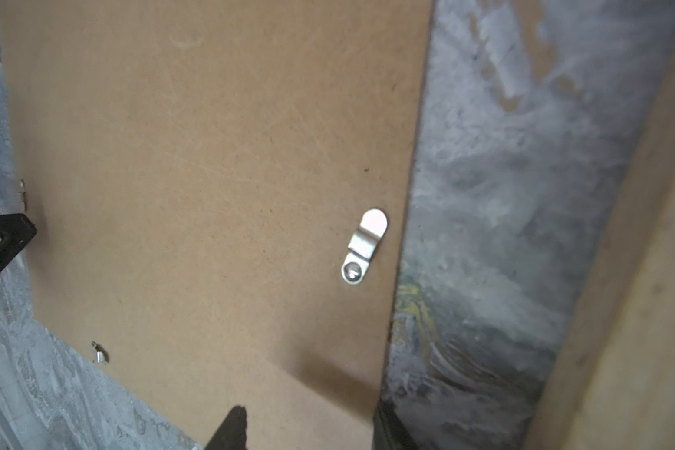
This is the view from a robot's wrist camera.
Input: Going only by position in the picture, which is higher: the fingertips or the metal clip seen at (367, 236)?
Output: The metal clip seen at (367, 236)
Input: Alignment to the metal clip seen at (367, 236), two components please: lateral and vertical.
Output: Right: 0.7 inches, up: 2.1 inches
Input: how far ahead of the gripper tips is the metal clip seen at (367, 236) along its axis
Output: About 0.8 inches
